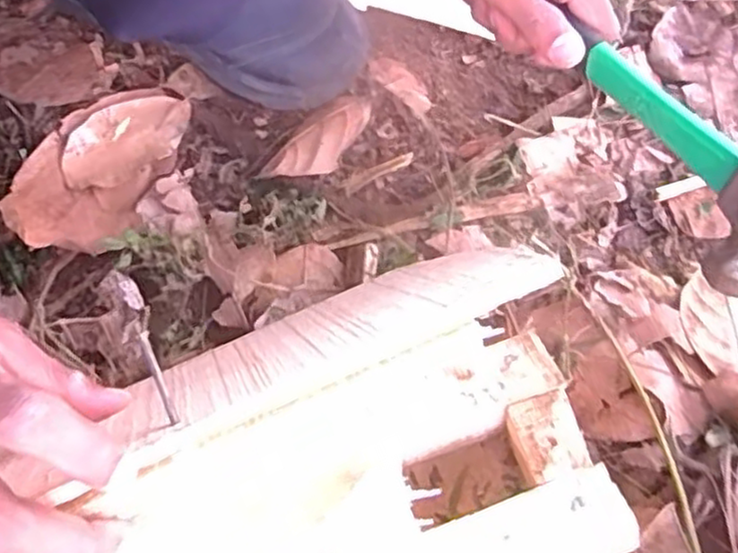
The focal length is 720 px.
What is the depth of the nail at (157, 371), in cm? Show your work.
Opposite edges: (141, 329), (175, 426)
Actual size ≈ 3.7 cm
Apparent size = √((175 − 141)² + (426 − 329)²) = 103 px
Distance from the camera = focal length × actual size ÷ apparent size = 720 × 3.7 ÷ 103 = 25.9 cm
